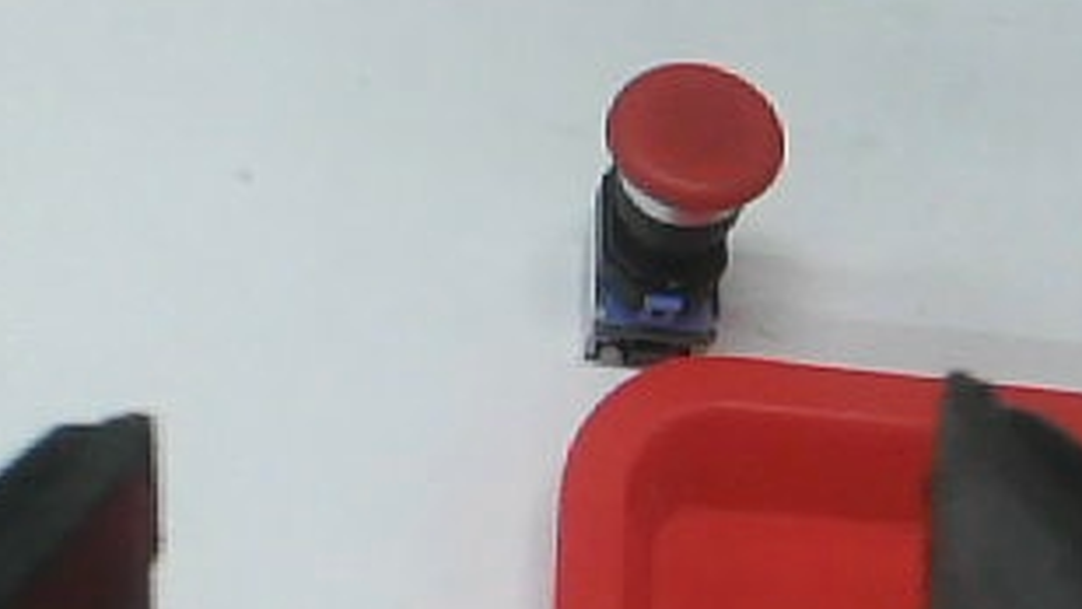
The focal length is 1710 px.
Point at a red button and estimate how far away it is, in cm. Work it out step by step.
Position in the image: (698, 141)
Edges: (635, 78), (754, 197)
Span in the image = √((754 - 635)² + (197 - 78)²) = 168 px
Real span ≈ 3.7 cm
Distance from the camera = focal length × real span / span in the image = 1710 × 3.7 / 168 = 37.7 cm
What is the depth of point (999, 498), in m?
0.105
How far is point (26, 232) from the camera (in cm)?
42.1
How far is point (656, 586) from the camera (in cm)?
38.3
